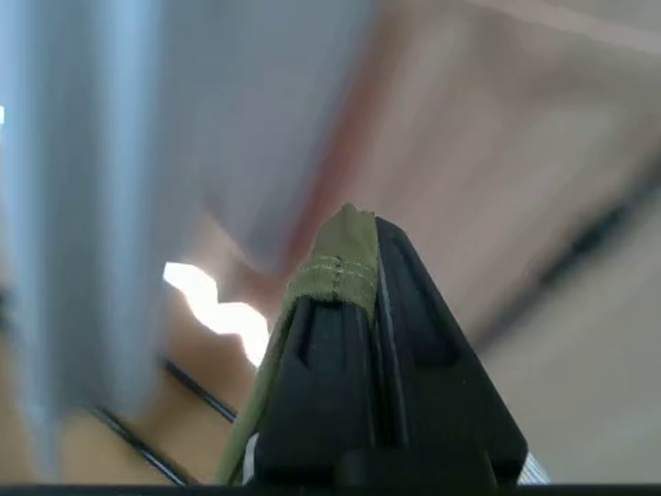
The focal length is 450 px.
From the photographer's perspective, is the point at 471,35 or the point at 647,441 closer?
the point at 471,35

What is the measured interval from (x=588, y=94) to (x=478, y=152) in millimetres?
152

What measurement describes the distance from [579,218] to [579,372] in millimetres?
297

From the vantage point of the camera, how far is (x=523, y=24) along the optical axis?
548 mm

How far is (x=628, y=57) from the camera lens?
526 mm

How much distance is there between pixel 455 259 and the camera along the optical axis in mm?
757

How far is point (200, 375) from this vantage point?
88.1 centimetres

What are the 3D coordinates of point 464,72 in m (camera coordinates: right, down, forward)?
(0.181, -0.237, 0.604)

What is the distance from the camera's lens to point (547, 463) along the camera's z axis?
36.08 inches

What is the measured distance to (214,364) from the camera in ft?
2.984

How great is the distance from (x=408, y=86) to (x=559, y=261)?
348mm

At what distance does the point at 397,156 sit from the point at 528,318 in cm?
35.3

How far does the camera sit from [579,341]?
73.8 cm

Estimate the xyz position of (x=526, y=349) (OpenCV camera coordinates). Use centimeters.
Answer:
(34.5, 17.8, 78.7)

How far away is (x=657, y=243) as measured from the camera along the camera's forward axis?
617mm

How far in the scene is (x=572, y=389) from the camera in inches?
31.23

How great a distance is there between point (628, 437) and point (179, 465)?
2.628 ft

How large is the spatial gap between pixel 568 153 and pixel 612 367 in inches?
15.03

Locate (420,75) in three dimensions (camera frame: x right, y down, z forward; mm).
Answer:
(127, -243, 630)
